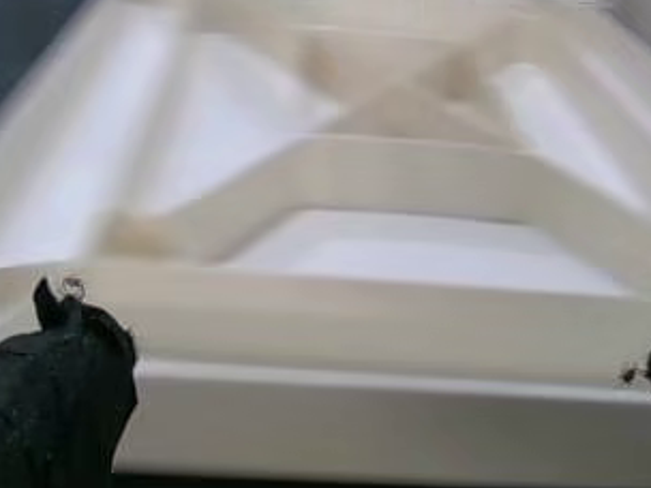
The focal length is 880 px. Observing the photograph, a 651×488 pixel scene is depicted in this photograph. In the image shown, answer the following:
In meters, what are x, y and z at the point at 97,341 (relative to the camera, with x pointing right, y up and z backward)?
(-0.026, -0.011, -0.100)

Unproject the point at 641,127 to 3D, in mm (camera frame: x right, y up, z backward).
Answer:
(155, 57, -423)

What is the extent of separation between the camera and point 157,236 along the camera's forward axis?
0.29 m

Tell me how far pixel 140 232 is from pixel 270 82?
22.0 cm

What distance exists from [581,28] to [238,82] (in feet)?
0.80

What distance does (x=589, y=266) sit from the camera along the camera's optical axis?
33.7 centimetres

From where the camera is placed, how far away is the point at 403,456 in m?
0.21

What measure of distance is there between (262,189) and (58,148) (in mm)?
84

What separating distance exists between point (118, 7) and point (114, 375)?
464mm

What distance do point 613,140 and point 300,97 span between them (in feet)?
0.54

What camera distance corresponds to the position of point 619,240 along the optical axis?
0.33 metres

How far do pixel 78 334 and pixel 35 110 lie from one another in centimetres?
26.5

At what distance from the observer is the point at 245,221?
32.1cm

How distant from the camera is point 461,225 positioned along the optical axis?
351 millimetres

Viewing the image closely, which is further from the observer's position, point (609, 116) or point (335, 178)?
point (609, 116)

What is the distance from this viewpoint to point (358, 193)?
1.157ft

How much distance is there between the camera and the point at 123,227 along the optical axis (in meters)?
0.28

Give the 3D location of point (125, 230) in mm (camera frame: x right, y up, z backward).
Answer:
(-64, 4, -283)

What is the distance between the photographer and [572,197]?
0.34 metres
